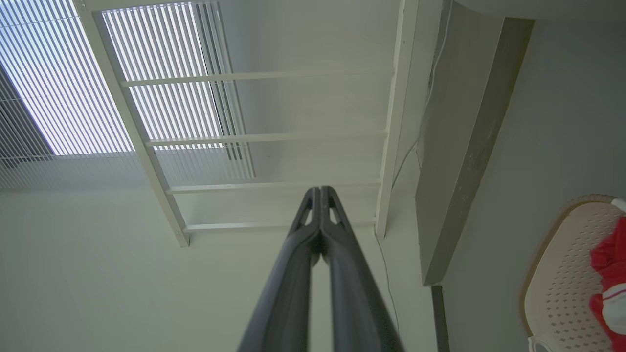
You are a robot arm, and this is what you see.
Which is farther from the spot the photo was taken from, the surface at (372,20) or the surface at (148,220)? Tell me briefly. The surface at (148,220).
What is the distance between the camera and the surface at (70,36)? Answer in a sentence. Its depth is about 82.4 cm.
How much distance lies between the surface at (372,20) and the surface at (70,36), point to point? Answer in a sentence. I get 110.3 cm.
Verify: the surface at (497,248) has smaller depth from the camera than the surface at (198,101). Yes.
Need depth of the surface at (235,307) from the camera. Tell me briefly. About 93.7 cm.
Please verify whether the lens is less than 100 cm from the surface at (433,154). Yes.
